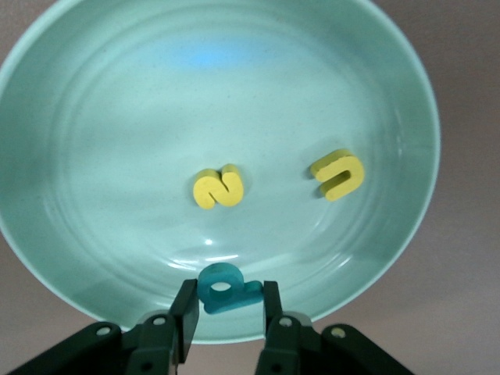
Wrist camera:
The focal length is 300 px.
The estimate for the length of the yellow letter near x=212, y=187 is 2.5cm.
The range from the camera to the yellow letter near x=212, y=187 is 15.0cm.
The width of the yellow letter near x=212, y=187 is 1.8cm.
